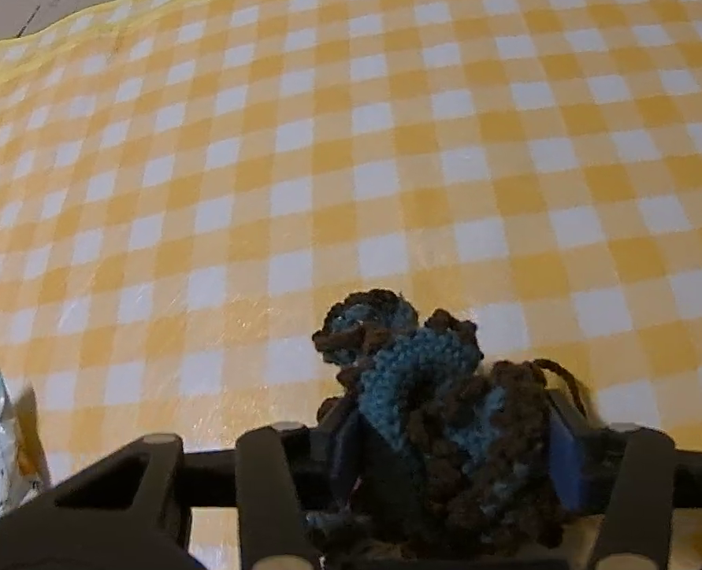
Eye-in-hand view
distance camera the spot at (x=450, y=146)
25.7 cm
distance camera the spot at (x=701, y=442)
16.8 cm
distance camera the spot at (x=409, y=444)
12.0 cm
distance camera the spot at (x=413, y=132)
26.6 cm
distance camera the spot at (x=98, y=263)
27.9 cm
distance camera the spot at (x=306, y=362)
22.1 cm
